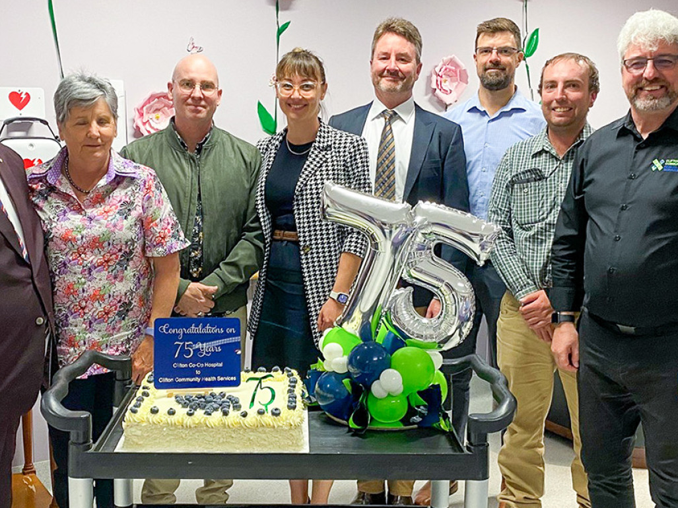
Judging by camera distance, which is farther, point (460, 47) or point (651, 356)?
point (460, 47)

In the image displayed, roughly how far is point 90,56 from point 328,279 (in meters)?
1.61

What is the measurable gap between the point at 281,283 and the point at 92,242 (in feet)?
2.09

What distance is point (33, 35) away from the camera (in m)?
3.20

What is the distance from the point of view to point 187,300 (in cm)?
239

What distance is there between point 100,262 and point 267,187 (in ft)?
2.02

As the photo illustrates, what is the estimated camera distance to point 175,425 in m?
1.37

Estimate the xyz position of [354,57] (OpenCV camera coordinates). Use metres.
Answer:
(0.07, -0.96, 3.96)

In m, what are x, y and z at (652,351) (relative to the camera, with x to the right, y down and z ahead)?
(0.79, 0.24, 2.04)

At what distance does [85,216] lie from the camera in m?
2.08

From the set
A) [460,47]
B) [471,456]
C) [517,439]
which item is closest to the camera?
[471,456]

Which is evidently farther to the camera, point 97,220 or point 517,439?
point 517,439

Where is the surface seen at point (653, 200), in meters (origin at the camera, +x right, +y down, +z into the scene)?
(0.77, -0.13, 2.01)

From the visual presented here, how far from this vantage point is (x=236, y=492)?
315 cm

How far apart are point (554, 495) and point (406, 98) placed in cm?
168

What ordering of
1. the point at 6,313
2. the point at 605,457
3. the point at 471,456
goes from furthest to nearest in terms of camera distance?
the point at 605,457, the point at 6,313, the point at 471,456

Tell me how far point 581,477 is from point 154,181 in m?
1.72

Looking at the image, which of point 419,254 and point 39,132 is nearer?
point 419,254

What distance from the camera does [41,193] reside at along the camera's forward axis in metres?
2.09

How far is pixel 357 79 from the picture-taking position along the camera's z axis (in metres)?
3.99

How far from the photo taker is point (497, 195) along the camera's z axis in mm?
2681

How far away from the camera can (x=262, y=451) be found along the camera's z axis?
1377mm

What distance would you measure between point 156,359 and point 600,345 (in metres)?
1.24
